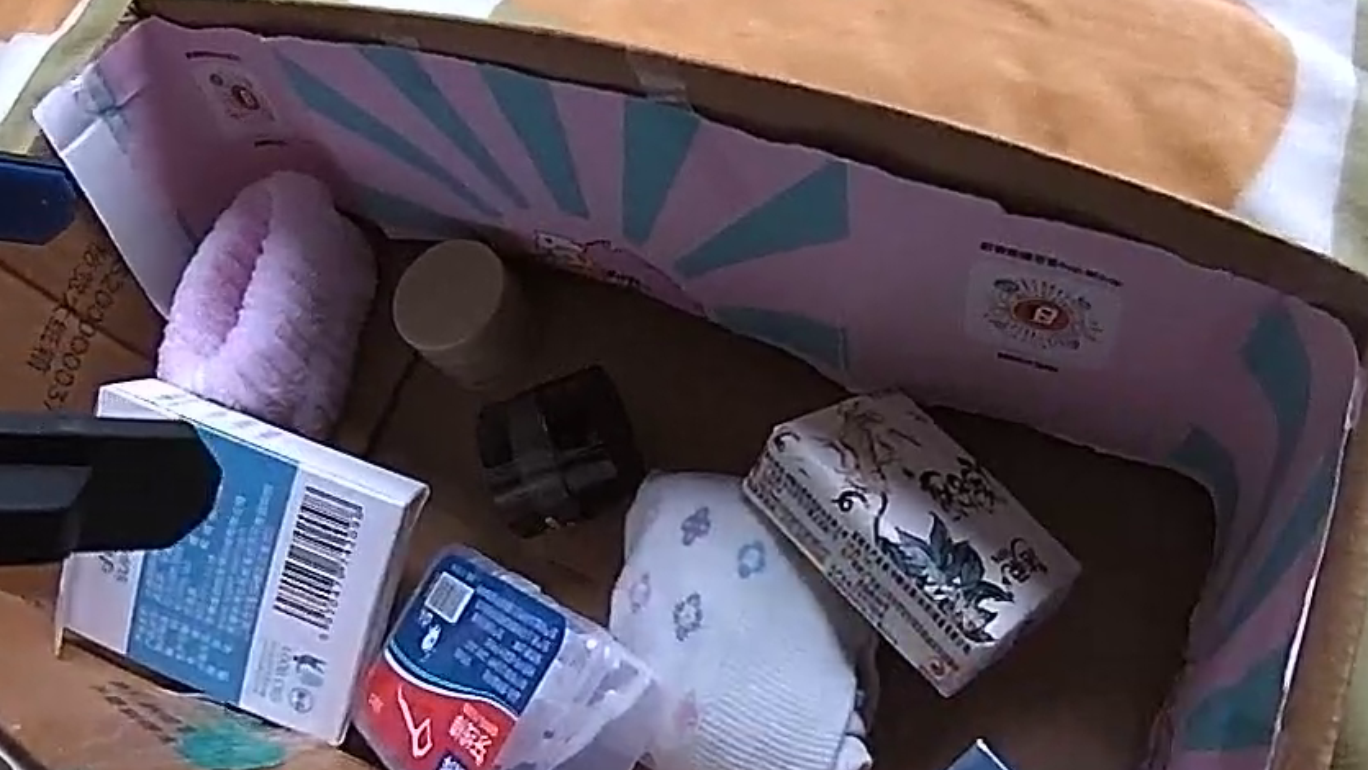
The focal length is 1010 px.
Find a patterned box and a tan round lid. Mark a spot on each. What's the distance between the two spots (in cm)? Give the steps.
Patterned box: pixel (915, 531), depth: about 18.7 cm
Tan round lid: pixel (457, 313), depth: about 24.1 cm
Difference across the image: about 11.7 cm
Depth difference = 24.1 - 18.7 = 5.4 cm
Total distance = sqrt(difference across the image^2 + depth difference^2) = sqrt(11.7^2 + 5.4^2) = 12.9 cm
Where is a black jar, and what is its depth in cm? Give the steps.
Pixel: (546, 443)
Edge pixels: (482, 480), (631, 426)
Apparent size = sqrt((631 - 482)^2 + (480 - 426)^2) = 158 px
Physical size: about 3.6 cm
Depth = focal length * physical size / apparent size = 1010 * 3.6 / 158 = 23.0 cm
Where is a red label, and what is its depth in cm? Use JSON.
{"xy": [490, 724], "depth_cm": 17.9}
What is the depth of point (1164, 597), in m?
0.21
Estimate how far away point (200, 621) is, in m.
0.21
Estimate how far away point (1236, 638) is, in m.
0.16
